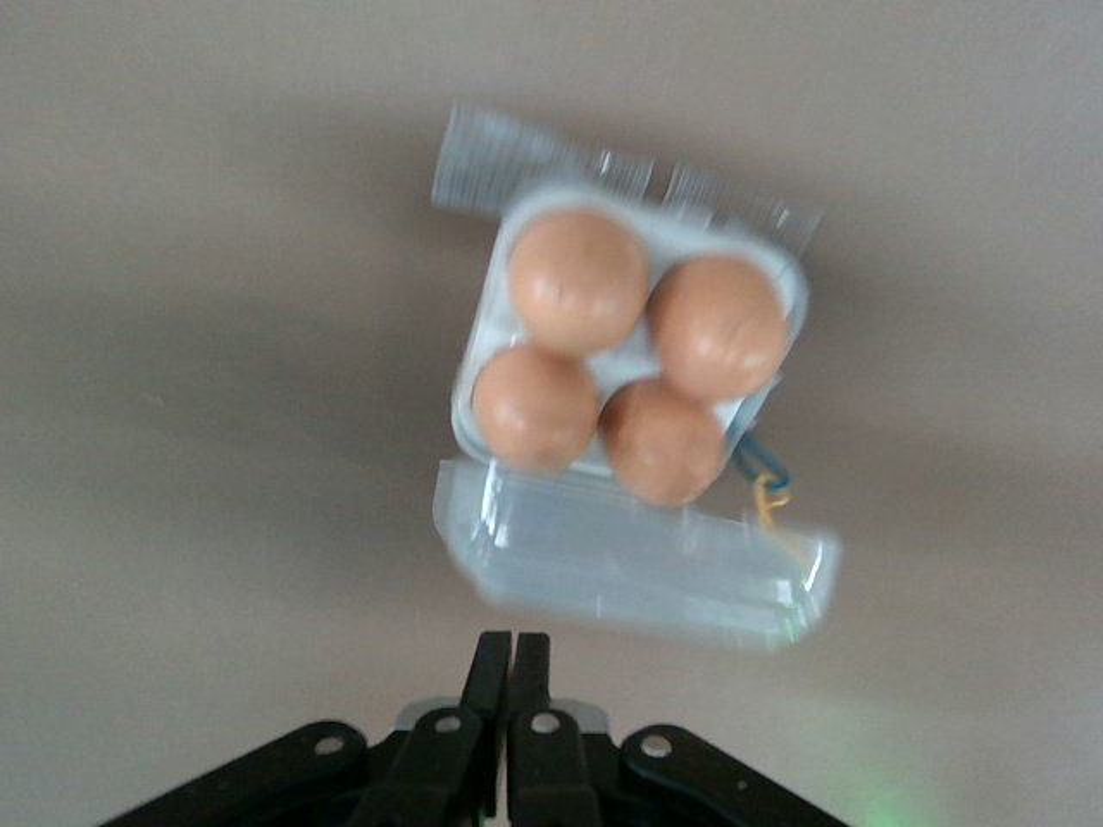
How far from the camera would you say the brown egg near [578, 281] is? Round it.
7 in
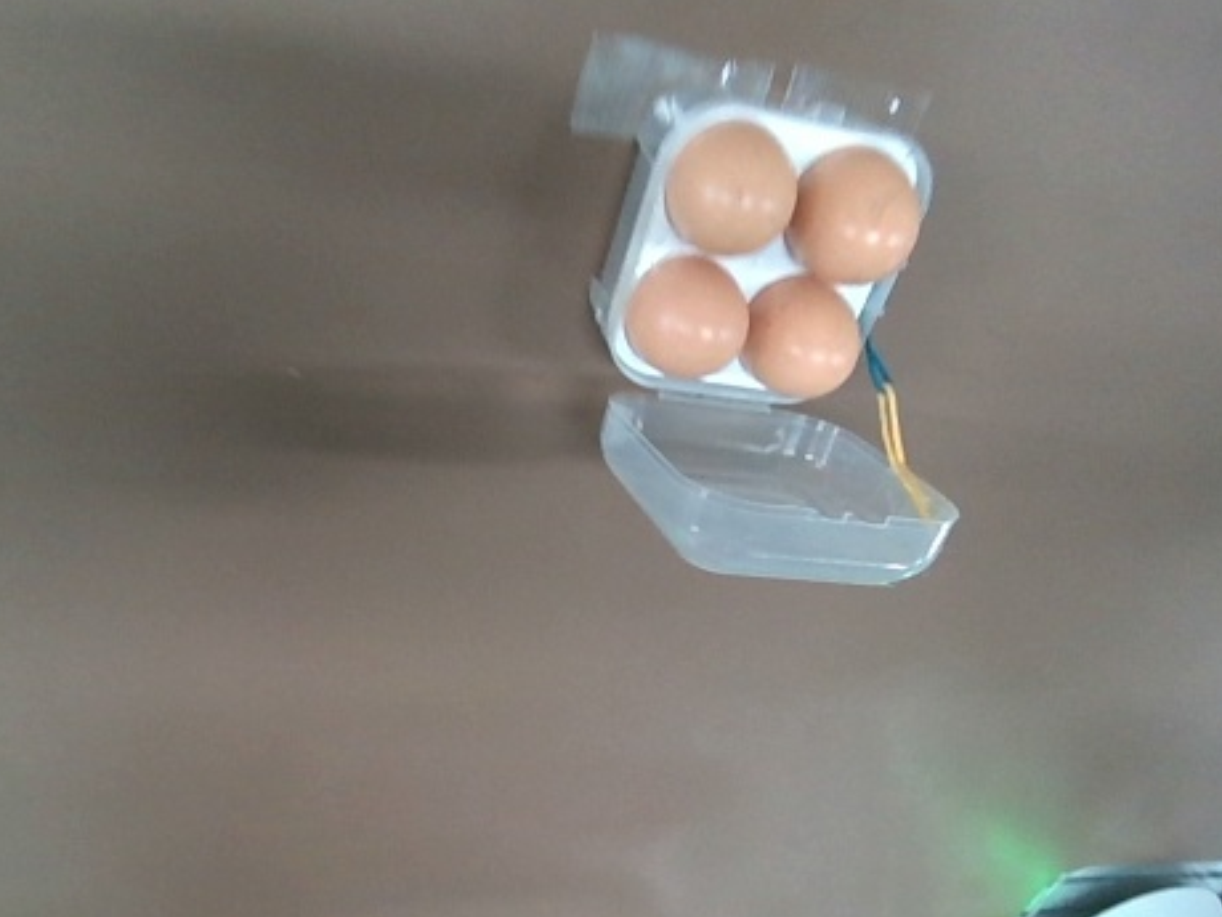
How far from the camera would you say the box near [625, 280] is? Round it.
14 in
